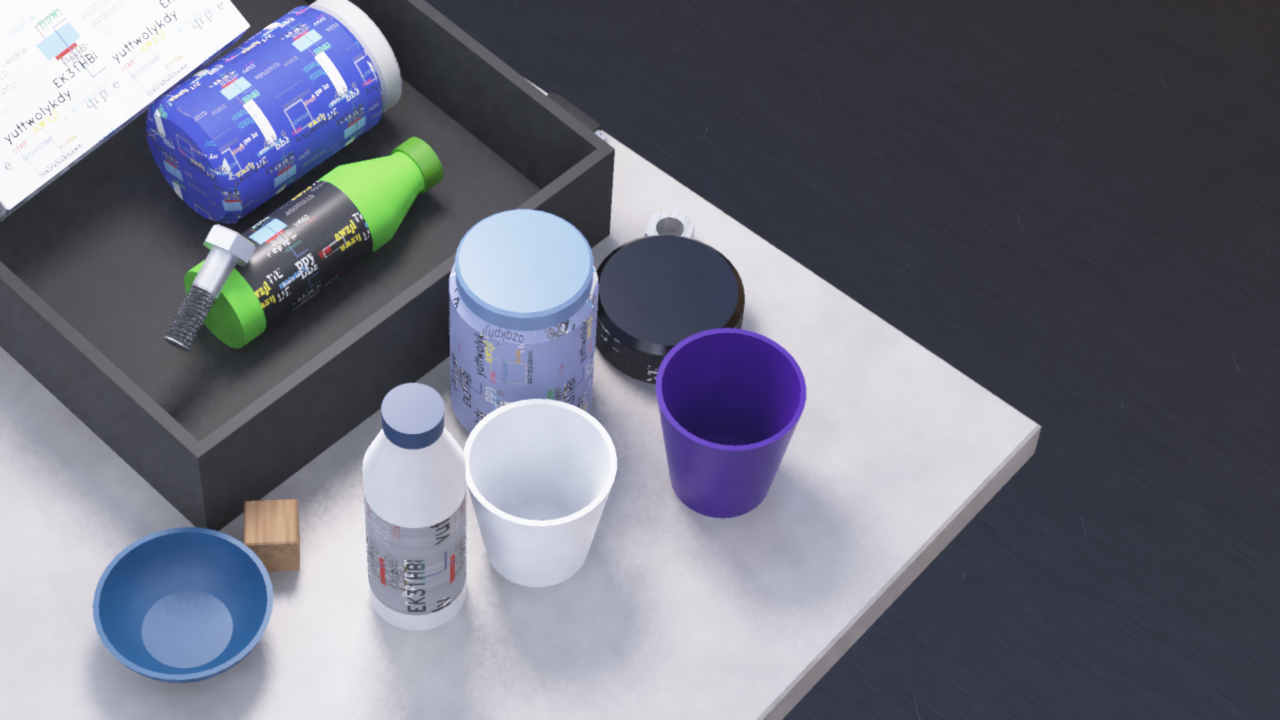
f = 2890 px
Relative to the camera, the point at (x=339, y=18) sits at a depth of 164 cm.
From the viewpoint of this photo, the can at (x=662, y=300) is 158 cm away.
The image puts the cube at (x=273, y=533) at a depth of 149 cm.
Measured from the camera, the cup at (x=731, y=409) is 156 cm away.
From the look of it, the point at (x=780, y=55) is 303 cm from the camera.
